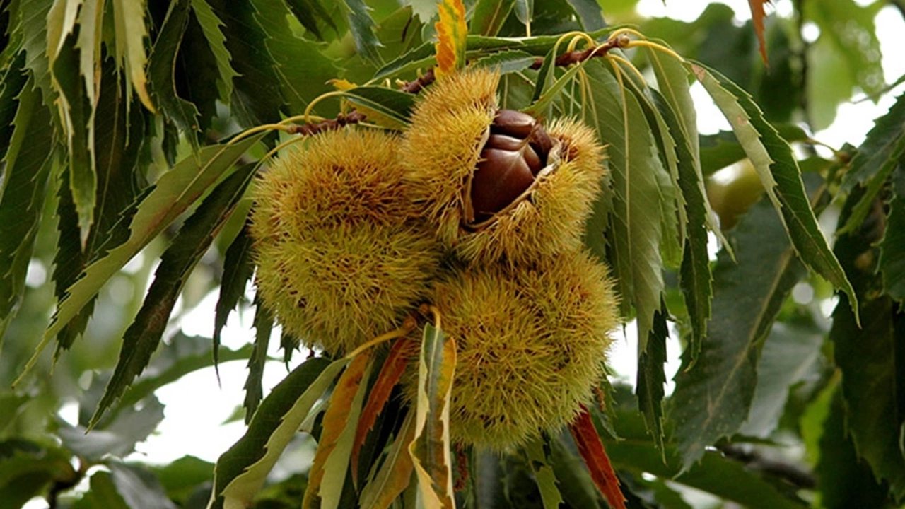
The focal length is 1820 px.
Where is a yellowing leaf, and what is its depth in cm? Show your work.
Pixel: (433, 421)
Edges: (433, 327), (433, 508)
Span in the image = 508 - 327 = 181 px
Physical span ~ 4.8 cm
Distance from the camera = focal length * physical span / span in the image = 1820 * 4.8 / 181 = 48.3 cm
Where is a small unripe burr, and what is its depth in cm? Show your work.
Pixel: (341, 241)
Edges: (334, 132), (346, 350)
Span in the image = sqrt((346 - 334)**2 + (350 - 132)**2) = 218 px
Physical span ~ 6.3 cm
Distance from the camera = focal length * physical span / span in the image = 1820 * 6.3 / 218 = 52.6 cm
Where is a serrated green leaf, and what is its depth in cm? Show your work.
Pixel: (628, 192)
Edges: (598, 59), (645, 347)
Span in the image = sqrt((645 - 598)**2 + (347 - 59)**2) = 292 px
Physical span ~ 9.3 cm
Distance from the camera = focal length * physical span / span in the image = 1820 * 9.3 / 292 = 58.0 cm
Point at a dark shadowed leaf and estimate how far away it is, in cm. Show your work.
Pixel: (733, 334)
Edges: (686, 469), (769, 205)
Span in the image = sqrt((769 - 686)**2 + (469 - 205)**2) = 277 px
Physical span ~ 11.4 cm
Distance from the camera = focal length * physical span / span in the image = 1820 * 11.4 / 277 = 74.9 cm
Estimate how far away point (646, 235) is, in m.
0.571
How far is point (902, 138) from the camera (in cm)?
67.4
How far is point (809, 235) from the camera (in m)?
0.560
